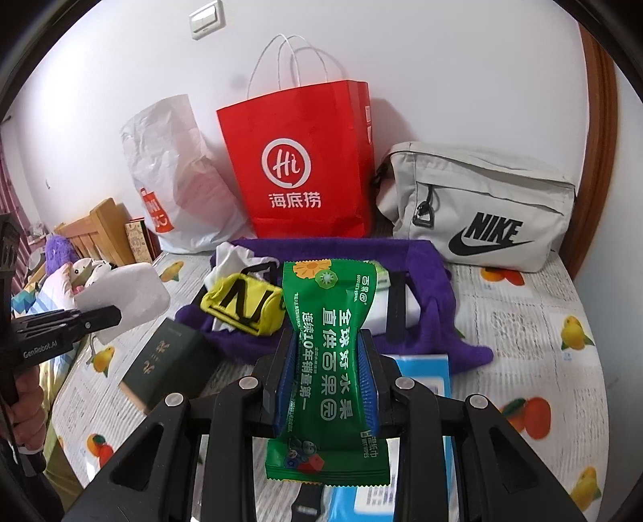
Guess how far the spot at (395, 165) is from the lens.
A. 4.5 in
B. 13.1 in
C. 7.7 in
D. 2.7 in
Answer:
B. 13.1 in
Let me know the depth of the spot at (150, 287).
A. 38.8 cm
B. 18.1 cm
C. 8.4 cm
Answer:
B. 18.1 cm
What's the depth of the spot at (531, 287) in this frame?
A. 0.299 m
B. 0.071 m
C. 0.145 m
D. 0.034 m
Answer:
A. 0.299 m
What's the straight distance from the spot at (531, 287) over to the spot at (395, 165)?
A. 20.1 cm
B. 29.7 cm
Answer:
B. 29.7 cm
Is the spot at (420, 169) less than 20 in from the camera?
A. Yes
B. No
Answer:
A. Yes
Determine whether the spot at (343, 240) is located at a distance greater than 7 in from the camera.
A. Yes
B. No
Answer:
A. Yes
